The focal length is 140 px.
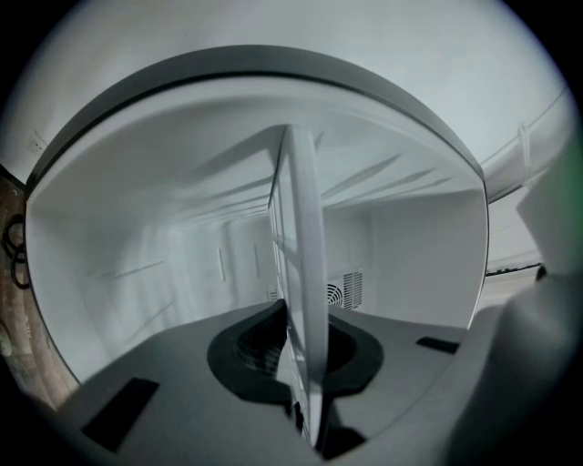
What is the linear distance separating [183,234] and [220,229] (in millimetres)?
70

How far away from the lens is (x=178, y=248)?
0.656ft

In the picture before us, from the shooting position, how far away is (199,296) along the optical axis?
21.3cm

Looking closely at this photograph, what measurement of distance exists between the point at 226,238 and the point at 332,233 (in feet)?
0.605

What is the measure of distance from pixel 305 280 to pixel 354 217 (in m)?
0.235

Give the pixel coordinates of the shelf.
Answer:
(301, 265)

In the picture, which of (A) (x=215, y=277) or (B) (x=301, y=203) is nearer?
(B) (x=301, y=203)

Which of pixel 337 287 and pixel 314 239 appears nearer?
pixel 314 239

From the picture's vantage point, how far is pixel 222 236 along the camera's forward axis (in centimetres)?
21.7

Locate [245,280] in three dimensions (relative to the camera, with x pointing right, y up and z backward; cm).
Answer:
(-8.2, -8.5, -22.8)

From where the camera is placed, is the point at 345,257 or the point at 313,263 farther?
the point at 345,257

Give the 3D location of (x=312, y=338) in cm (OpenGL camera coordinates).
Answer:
(1.0, -5.1, -5.7)

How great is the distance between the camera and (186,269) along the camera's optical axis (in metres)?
0.206

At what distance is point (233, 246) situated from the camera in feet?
0.727

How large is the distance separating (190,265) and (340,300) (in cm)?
29.0

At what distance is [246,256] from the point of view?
0.746 feet

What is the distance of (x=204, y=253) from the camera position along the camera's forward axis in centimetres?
21.4

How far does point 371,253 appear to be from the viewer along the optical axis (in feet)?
0.874
